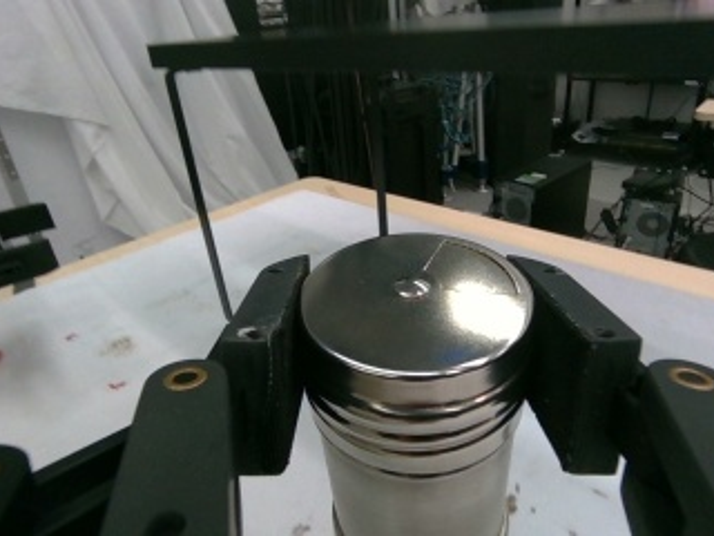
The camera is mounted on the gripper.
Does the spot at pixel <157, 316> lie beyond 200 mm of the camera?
Yes
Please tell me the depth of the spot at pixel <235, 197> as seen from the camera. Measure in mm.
1989 mm
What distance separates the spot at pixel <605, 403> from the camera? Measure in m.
0.070 m
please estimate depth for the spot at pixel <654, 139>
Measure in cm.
259.5 cm
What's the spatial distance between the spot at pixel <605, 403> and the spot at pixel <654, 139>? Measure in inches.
120.7 in
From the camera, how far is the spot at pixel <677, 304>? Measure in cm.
37.7 cm
